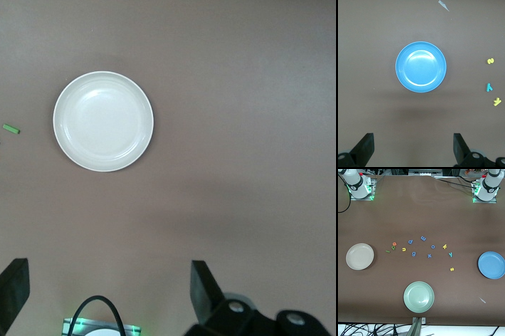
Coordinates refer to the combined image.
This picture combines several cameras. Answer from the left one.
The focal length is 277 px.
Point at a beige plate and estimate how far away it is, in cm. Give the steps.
Pixel: (103, 121)
Edges: (52, 121), (154, 121)
Size in the image = 154 - 52 = 102 px
True size ≈ 20.1 cm
Distance = focal length · true size / size in the image = 277 · 20.1 / 102 = 54.6 cm
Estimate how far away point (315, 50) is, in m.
0.55
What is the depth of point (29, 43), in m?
0.54
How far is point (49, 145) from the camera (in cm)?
58.2
